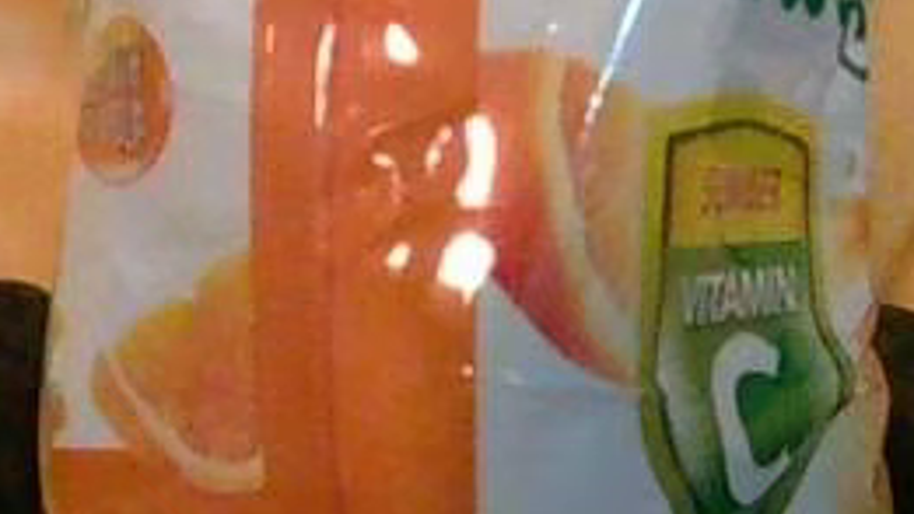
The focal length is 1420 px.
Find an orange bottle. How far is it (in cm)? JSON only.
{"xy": [460, 110], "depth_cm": 6.4}
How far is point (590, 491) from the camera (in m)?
0.064
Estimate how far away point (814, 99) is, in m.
0.070
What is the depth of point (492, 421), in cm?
6.3
